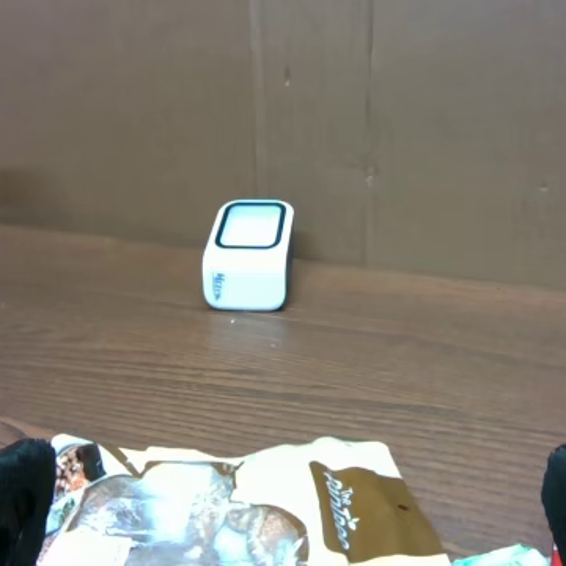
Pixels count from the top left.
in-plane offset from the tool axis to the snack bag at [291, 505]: left 0.7 centimetres, down 15.8 centimetres
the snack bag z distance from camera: 28.1 centimetres
